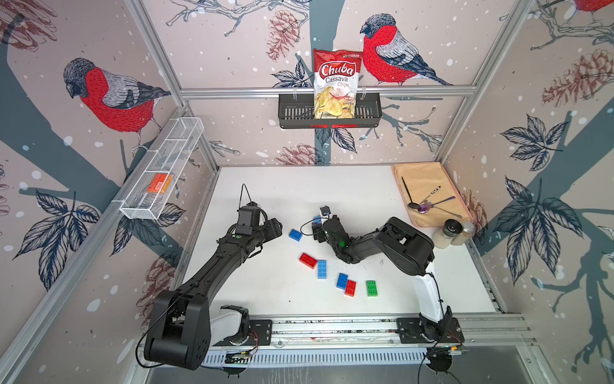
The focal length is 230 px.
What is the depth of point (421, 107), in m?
1.055
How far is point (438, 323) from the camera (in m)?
0.629
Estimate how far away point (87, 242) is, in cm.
56.0
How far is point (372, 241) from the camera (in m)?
0.594
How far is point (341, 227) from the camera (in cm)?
78.5
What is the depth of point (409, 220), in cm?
102.1
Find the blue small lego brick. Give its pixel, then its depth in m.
(342, 282), 0.834 m
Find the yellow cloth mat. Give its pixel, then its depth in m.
(433, 197), 1.088 m
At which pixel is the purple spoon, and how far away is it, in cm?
(423, 209), 104.8 cm
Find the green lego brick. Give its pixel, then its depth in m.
(372, 290), 0.817 m
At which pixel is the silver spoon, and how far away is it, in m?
(429, 203), 1.053 m
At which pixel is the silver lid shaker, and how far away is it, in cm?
(468, 228), 86.9 cm
